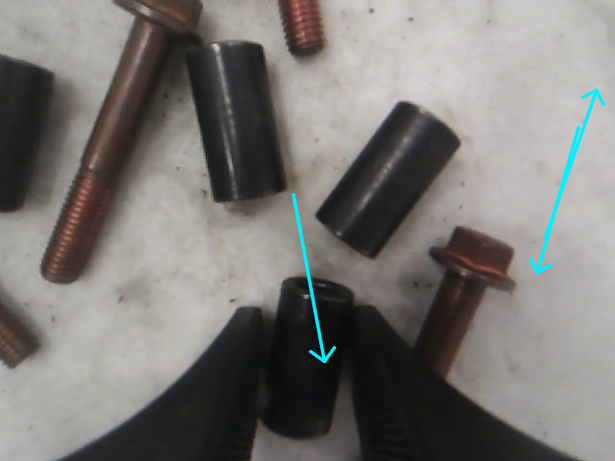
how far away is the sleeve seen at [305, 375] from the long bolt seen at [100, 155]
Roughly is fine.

7cm

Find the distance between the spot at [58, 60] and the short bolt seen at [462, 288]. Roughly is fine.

11cm

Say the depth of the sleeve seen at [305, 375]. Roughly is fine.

11cm

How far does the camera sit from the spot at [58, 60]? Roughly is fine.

11cm

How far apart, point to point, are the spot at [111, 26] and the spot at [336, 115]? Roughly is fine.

6cm

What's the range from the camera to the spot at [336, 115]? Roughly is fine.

12cm

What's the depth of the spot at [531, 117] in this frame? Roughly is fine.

12cm

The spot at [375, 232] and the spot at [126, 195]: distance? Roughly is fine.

6cm

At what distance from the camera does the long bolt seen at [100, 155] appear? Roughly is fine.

11cm

